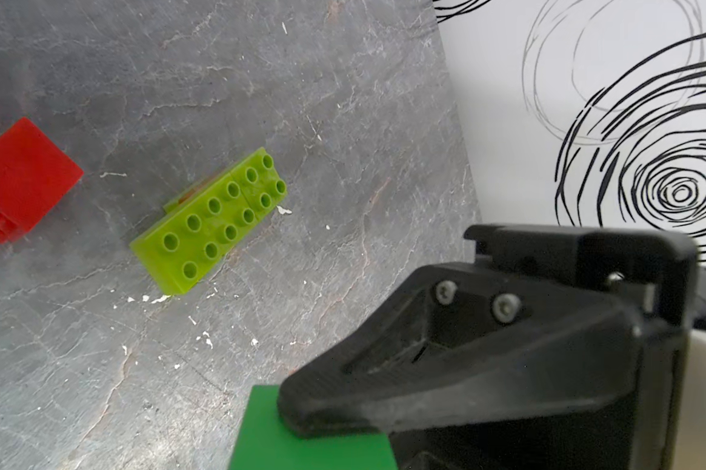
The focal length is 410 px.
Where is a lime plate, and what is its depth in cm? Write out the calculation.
Position in the image: (209, 220)
Edges: (186, 193), (236, 244)
Span in the image = sqrt((236 - 186)^2 + (244 - 193)^2) = 71 px
True span ≈ 3.5 cm
Distance = focal length * true span / span in the image = 410 * 3.5 / 71 = 20.2 cm
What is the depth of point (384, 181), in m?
0.45
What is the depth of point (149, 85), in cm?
25.9
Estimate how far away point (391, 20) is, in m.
0.49
